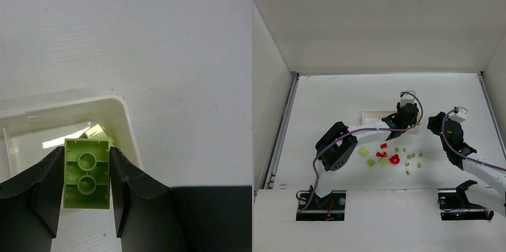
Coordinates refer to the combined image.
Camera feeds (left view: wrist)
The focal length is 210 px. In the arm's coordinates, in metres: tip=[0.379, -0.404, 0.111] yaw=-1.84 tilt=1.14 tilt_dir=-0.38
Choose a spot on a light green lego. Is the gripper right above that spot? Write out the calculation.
Light green lego: pixel (86, 173)
Spot straight below the gripper: (91, 151)
Error right in the image ≈ -0.004 m
Error up in the image ≈ -0.016 m
Image right, in the arm's axes = (cos(yaw), sin(yaw)) = (cos(-1.84), sin(-1.84)) = (-0.266, -0.964)
Image up, in the arm's axes = (-sin(yaw), cos(yaw)) = (0.964, -0.266)
Move = error right · image right + error up · image up = -0.004 · (-0.266, -0.964) + (-0.016) · (0.964, -0.266) = (-0.014, 0.008) m
New position = tip + move = (0.379, -0.404) + (-0.014, 0.008) = (0.365, -0.396) m
Distance to move = √((-0.014)² + 0.008²) = 0.016 m
Lined up (within 0.02 m)? 0.016 < 0.02, so yes
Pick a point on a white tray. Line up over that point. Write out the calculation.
White tray: pixel (129, 126)
Spot straight below the gripper: (91, 151)
Error right in the image ≈ 0.046 m
Error up in the image ≈ 0.030 m
Image right, in the arm's axes = (cos(yaw), sin(yaw)) = (cos(-1.84), sin(-1.84)) = (-0.266, -0.964)
Image up, in the arm's axes = (-sin(yaw), cos(yaw)) = (0.964, -0.266)
Move = error right · image right + error up · image up = 0.046 · (-0.266, -0.964) + 0.030 · (0.964, -0.266) = (0.017, -0.052) m
New position = tip + move = (0.379, -0.404) + (0.017, -0.052) = (0.396, -0.456) m
Distance to move = √(0.017² + (-0.052)²) = 0.055 m
Lined up before moving (within 0.02 m)? 0.055 ≥ 0.02, so no
